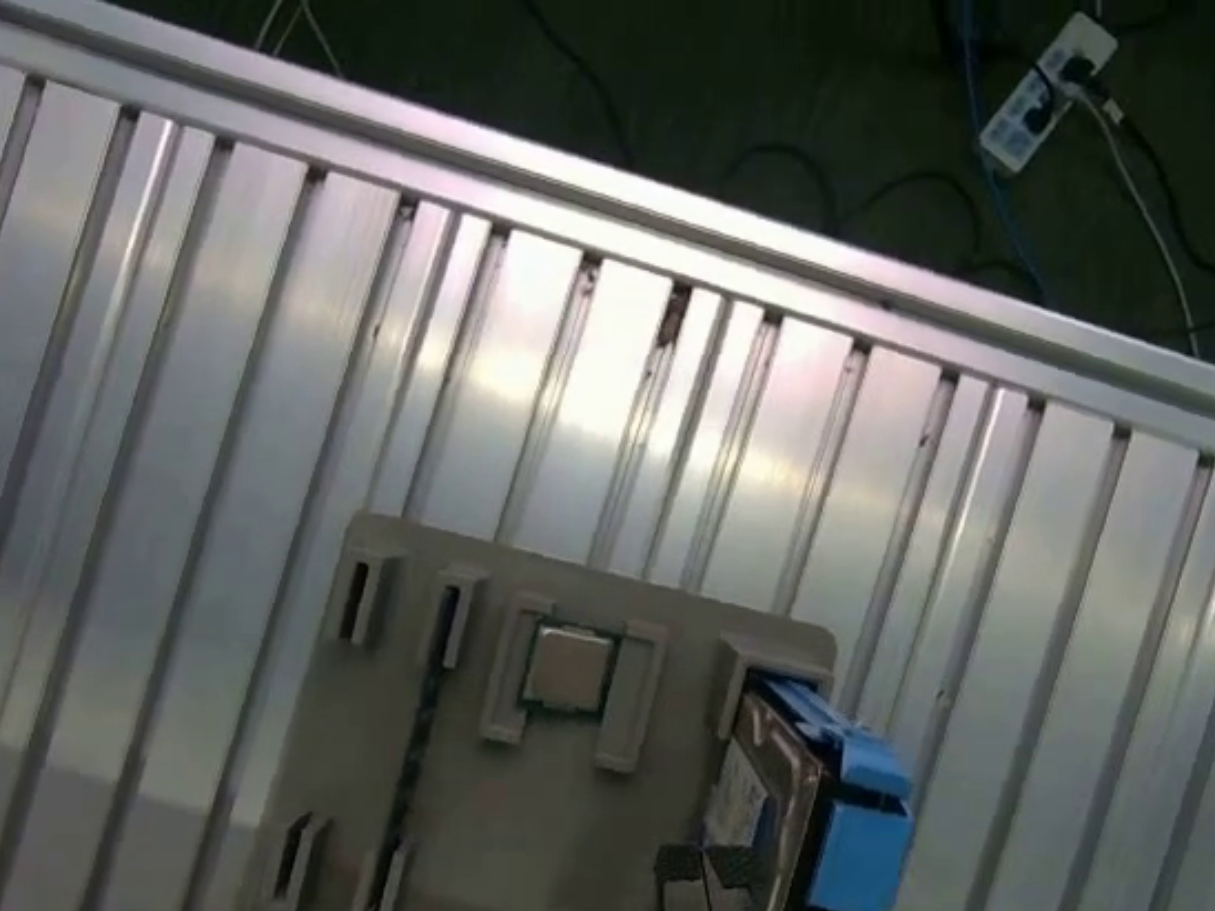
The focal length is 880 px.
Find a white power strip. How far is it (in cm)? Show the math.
Position in the image: (1007, 138)
Edges: (1024, 75), (1068, 110)
Apparent size = √((1068 - 1024)² + (110 - 75)²) = 56 px
True size ≈ 7.7 cm
Depth = focal length · true size / apparent size = 880 · 7.7 / 56 = 121.0 cm
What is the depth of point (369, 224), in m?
0.365
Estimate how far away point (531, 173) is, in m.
0.364
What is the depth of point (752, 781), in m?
0.278
